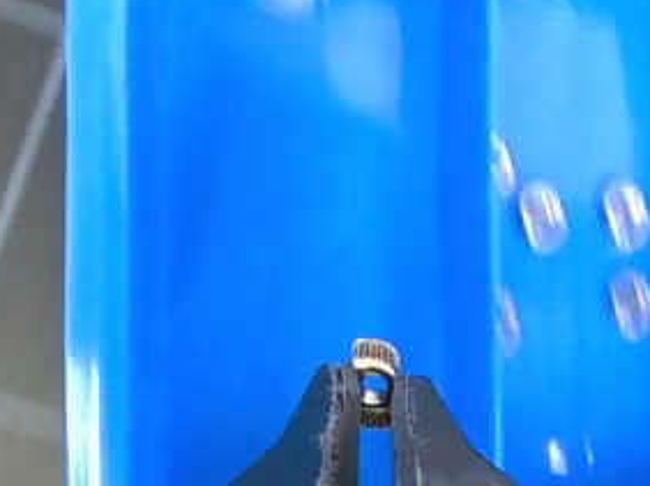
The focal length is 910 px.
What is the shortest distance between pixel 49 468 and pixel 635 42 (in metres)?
0.22

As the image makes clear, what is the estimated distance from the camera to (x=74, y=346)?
180 millimetres

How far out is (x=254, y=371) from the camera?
0.853ft

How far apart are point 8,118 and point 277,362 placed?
10.3 centimetres

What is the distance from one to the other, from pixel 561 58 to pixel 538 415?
10.9 cm

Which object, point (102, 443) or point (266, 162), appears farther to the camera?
point (266, 162)

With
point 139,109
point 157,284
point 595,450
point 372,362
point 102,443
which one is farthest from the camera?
point 595,450

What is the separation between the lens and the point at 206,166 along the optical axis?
0.861 ft

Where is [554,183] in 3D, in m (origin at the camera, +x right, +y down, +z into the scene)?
(0.070, -0.018, 0.273)

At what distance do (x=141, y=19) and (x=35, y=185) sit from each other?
75 millimetres

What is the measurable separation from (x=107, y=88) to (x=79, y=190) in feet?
0.07

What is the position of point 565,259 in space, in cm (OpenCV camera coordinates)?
(7.3, 0.5, 27.1)

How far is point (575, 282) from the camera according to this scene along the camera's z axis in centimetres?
27.1

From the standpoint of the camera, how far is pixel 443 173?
0.26 meters

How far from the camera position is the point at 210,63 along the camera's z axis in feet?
0.87

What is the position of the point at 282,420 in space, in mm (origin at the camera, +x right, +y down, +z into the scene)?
(-12, 51, 260)

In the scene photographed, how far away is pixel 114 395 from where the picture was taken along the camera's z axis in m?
0.18

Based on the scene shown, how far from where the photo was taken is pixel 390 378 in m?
0.14

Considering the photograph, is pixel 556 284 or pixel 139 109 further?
pixel 556 284

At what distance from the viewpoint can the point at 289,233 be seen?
0.867 ft

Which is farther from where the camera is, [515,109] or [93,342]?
[515,109]

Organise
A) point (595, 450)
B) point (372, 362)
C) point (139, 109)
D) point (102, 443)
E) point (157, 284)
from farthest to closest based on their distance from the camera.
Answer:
point (595, 450)
point (157, 284)
point (139, 109)
point (102, 443)
point (372, 362)
